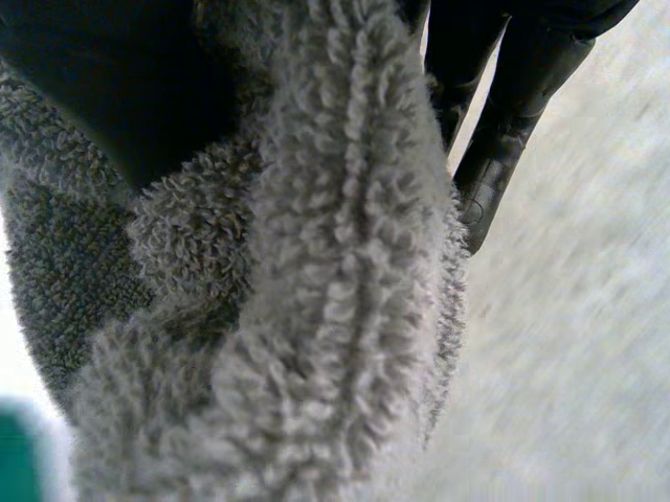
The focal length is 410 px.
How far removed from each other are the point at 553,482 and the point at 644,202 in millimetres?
349

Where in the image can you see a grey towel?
(314, 292)

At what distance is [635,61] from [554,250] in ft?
0.810

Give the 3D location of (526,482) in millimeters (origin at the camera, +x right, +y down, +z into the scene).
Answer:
(226, 274, 475)

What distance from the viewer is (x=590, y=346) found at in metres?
0.484

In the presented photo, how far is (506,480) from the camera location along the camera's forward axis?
1.557 ft

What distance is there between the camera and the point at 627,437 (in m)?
0.483

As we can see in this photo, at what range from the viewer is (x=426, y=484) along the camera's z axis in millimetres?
481

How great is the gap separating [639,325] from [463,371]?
21.8 centimetres

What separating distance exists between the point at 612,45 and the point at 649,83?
0.206ft

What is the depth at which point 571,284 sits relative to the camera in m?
0.486

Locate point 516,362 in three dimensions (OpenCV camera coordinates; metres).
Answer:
(0.216, 0.134, 0.478)

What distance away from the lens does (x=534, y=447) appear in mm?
475

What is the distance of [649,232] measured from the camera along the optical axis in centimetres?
48.7

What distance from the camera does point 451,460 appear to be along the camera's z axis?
0.476 m
